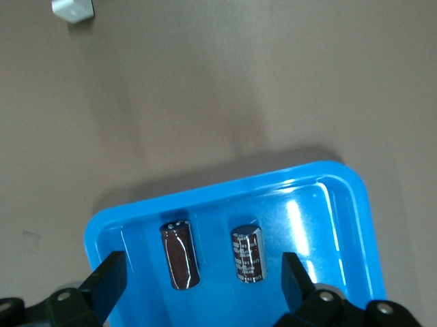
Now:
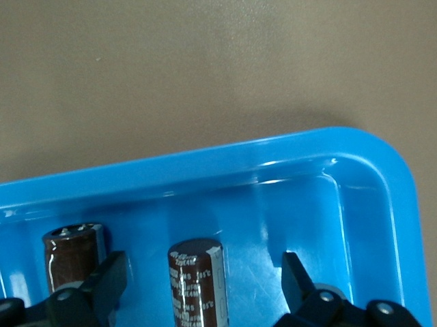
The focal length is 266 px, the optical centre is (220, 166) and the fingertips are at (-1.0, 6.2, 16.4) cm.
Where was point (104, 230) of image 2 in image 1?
[188, 224]
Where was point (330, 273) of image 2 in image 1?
[325, 241]
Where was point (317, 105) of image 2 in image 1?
[313, 142]
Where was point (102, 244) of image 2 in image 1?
[191, 232]
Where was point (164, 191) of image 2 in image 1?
[225, 200]
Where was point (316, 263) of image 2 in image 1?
[316, 236]
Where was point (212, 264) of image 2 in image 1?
[257, 239]
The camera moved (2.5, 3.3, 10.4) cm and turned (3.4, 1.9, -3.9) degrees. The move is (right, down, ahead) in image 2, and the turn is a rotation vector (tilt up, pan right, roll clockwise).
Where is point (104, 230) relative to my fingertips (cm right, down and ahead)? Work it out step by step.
Match in image 1: (188, 224)
Lens distortion: small
Corrected for the turn = (188, 224) rotated by (-3.4, -1.9, 3.9) degrees = (174, 238)
Parallax in x = 174 - 104 = 70 px
Pixels from centre = 174 - 220 = -46 px
Depth = (focal length * move right - pixels from centre * move ahead) / parallax = (266 * 2.5 - (-46) * 10.4) / 70 = (665 - (-478.4)) / 70 = 1143.4 / 70 = 16.3 cm
Right of the camera = (x - centre x) * depth / focal length = (104 - 220) * 16.3 / 266 = -7.1 cm
Down from the camera = (y - centre y) * depth / focal length = (230 - 166) * 16.3 / 266 = 3.9 cm
Offset = (right, down, depth) - fingertips = (-7.1, 3.9, 16.3) - (-1.0, 6.2, 16.4) = (-6.1, -2.3, -0.1) cm
Between the fingers? no
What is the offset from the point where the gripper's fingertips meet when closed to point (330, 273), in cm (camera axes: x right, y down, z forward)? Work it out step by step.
Match in image 1: (325, 241)
Lens distortion: small
Corrected for the turn = (325, 241) rotated by (-3.4, -1.9, 3.9) degrees = (311, 264)
Parallax in x = 311 - 330 = -19 px
Pixels from centre = 311 - 220 = 91 px
Depth = (focal length * move right - pixels from centre * move ahead) / parallax = (266 * 2.5 - 91 * 10.4) / (-19) = (665 - 946.4) / (-19) = -281.4 / (-19) = 14.8 cm
Right of the camera = (x - centre x) * depth / focal length = (330 - 220) * 14.8 / 266 = 6.1 cm
Down from the camera = (y - centre y) * depth / focal length = (273 - 166) * 14.8 / 266 = 6.0 cm
Offset = (right, down, depth) - fingertips = (6.1, 6.0, 14.8) - (-1.0, 6.2, 16.4) = (7.1, -0.2, -1.6) cm
Between the fingers? no
